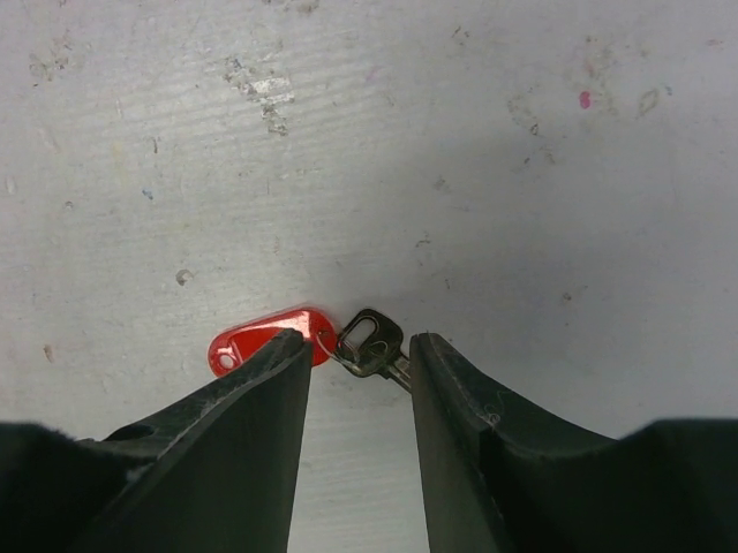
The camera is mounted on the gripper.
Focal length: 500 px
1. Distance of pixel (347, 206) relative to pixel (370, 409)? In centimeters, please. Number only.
8
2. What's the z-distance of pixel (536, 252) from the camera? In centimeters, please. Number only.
17
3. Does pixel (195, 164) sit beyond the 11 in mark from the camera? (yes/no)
No
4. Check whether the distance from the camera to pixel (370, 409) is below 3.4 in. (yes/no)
No
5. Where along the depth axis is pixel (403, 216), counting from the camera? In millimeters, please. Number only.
172
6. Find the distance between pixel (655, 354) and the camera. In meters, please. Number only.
0.18
